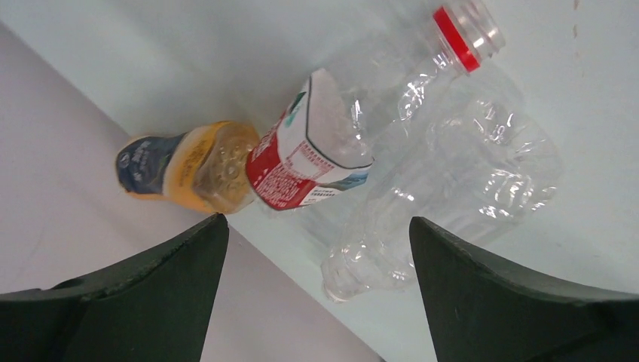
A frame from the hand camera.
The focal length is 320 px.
**How far does the camera sit from the spot at pixel (271,26) in m? Digits only.**
0.195

**Taking 0.12 meters as the threshold, is the spot at pixel (288,62) beyond it from the camera? (Y/N)**
Y

**Which is the more distant of the spot at pixel (508,34) and the spot at pixel (72,194)?**
spot at pixel (72,194)

**Is the spot at pixel (607,173) at less than 0.1 meters from the camera? (Y/N)**
N

